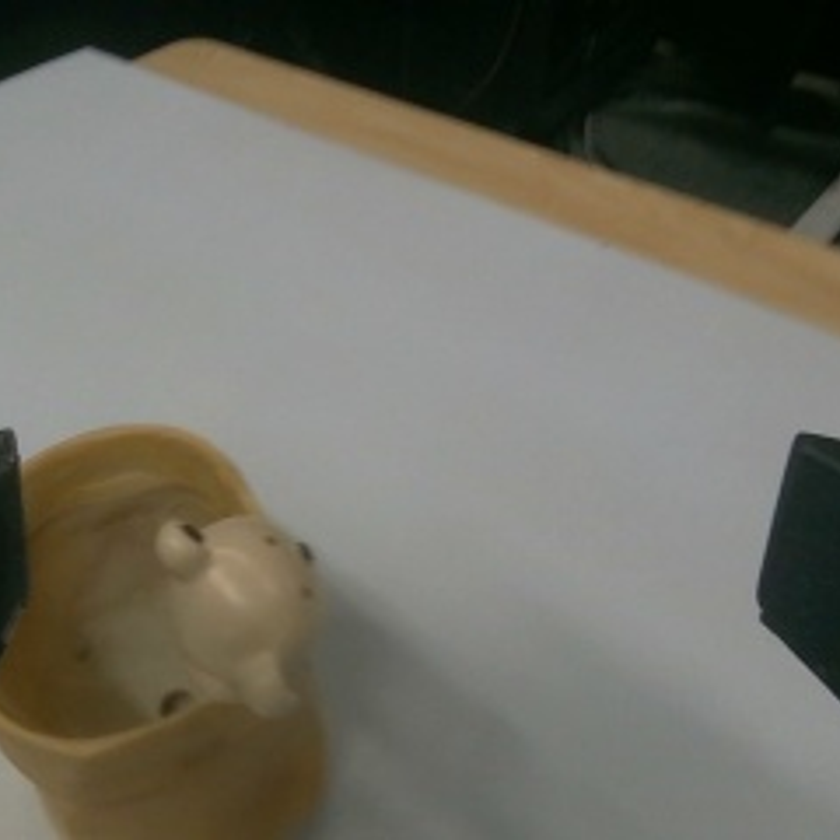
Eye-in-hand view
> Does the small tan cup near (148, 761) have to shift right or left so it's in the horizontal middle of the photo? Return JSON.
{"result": "right"}
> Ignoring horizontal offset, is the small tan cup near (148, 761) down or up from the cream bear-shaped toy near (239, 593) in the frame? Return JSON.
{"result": "down"}
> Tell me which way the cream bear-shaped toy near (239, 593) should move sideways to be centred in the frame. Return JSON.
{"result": "right"}
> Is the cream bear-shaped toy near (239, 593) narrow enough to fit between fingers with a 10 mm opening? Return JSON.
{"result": false}
